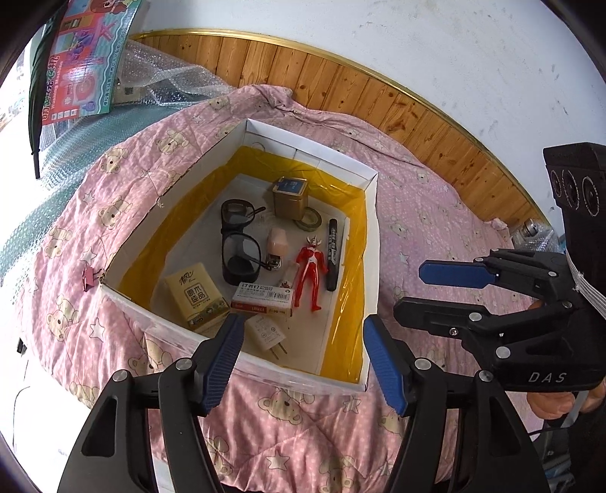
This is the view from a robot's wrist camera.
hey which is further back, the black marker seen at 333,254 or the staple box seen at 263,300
the black marker

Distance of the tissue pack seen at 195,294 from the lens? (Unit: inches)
9.6 in

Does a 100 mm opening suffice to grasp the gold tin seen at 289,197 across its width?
yes

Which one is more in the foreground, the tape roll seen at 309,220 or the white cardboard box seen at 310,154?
the white cardboard box

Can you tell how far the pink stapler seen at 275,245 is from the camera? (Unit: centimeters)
30.5 cm

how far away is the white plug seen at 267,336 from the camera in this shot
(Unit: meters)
0.251 m

